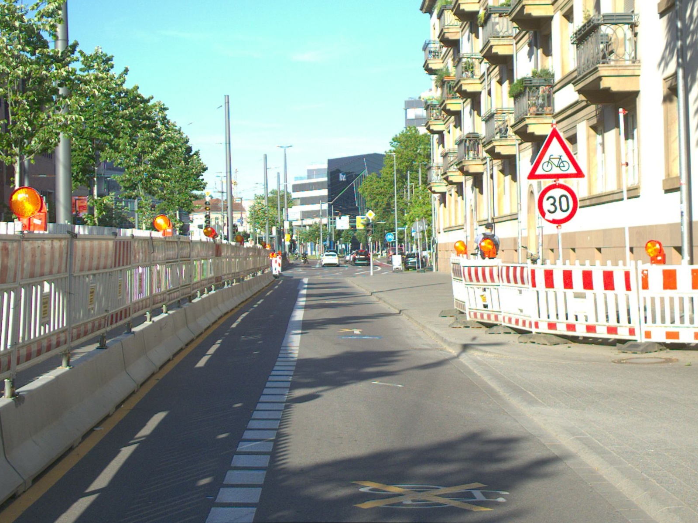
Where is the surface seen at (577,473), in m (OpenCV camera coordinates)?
(1.55, 1.43, 10.17)

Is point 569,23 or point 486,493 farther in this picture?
point 569,23

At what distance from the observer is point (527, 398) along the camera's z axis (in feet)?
48.1

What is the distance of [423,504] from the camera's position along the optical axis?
8.95 meters

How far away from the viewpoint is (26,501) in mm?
8691

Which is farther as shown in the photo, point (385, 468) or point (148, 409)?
point (148, 409)

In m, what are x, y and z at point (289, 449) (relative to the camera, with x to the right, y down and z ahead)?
(-0.45, 1.39, 11.15)

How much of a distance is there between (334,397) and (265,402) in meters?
0.89

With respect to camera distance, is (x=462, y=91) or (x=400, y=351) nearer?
(x=400, y=351)

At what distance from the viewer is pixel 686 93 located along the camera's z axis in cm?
2694

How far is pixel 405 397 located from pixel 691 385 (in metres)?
2.88

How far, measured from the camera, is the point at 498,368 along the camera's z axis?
1811 centimetres

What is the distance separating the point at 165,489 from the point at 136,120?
85.8 ft

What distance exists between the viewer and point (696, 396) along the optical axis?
1399cm

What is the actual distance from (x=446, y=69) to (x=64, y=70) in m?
56.3

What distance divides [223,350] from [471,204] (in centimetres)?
5216

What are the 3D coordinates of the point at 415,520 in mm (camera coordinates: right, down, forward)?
(368, 1433, 8331)

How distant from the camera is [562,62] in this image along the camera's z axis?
42215 mm

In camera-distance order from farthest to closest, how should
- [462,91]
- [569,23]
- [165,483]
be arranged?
[462,91] → [569,23] → [165,483]

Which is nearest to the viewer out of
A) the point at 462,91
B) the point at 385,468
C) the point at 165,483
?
the point at 165,483

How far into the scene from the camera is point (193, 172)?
54.4 m

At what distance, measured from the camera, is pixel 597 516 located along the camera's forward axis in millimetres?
8601

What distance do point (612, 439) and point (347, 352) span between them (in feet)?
31.4
